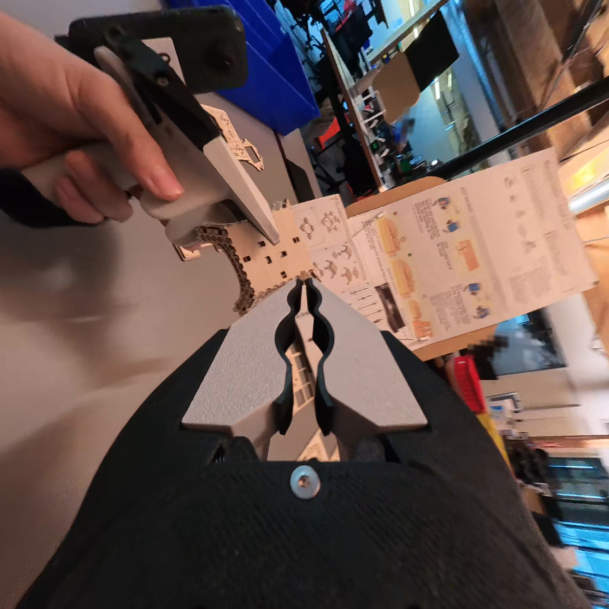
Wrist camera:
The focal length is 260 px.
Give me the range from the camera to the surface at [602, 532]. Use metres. 4.510 metres
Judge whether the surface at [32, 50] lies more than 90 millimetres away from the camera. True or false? true
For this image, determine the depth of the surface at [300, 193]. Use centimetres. 63.7 centimetres
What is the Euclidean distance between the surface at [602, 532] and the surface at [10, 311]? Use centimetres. 804.7 centimetres
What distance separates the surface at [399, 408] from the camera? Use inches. 2.7 inches
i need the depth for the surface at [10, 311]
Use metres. 0.175 metres
